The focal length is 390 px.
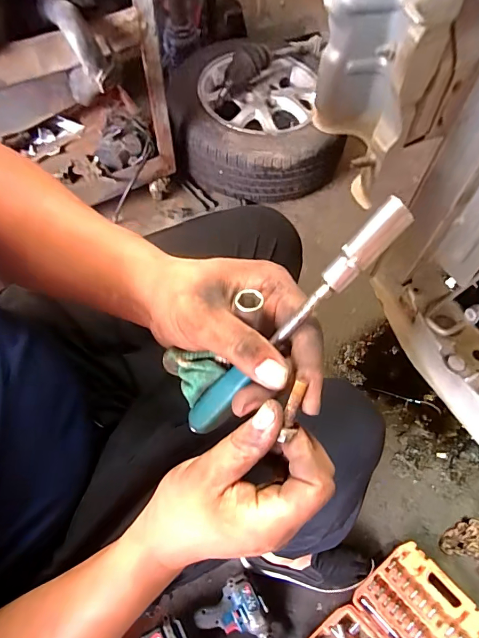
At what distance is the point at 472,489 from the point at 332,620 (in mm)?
477

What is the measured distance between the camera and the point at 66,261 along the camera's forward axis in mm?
343

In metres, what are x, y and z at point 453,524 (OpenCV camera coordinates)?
(0.506, 0.496, 0.803)

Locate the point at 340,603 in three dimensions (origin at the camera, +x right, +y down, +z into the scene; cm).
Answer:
(22.0, 61.7, 69.0)

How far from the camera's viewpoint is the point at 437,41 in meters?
0.386

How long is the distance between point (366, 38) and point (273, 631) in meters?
0.925

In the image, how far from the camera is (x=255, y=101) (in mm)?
1461

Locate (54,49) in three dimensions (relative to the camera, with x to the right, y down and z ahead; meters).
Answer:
(-0.376, -0.495, 1.035)

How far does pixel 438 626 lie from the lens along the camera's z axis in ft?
2.127

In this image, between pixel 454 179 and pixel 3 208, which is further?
pixel 454 179

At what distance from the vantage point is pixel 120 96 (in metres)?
1.538

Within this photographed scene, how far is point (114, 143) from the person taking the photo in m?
1.318

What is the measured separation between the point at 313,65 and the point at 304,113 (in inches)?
8.95

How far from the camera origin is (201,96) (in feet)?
4.796

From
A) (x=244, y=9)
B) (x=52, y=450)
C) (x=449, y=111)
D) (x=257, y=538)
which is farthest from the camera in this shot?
(x=244, y=9)

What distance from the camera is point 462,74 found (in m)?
0.425

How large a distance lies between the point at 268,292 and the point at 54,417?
239 mm

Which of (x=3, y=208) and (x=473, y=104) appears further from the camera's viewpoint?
(x=473, y=104)

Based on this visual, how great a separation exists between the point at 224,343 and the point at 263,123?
128.0 centimetres

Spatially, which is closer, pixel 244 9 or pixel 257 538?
pixel 257 538

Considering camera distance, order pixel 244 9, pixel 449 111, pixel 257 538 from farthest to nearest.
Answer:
1. pixel 244 9
2. pixel 449 111
3. pixel 257 538

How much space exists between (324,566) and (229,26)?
193.8cm

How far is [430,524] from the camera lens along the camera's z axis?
80.5cm
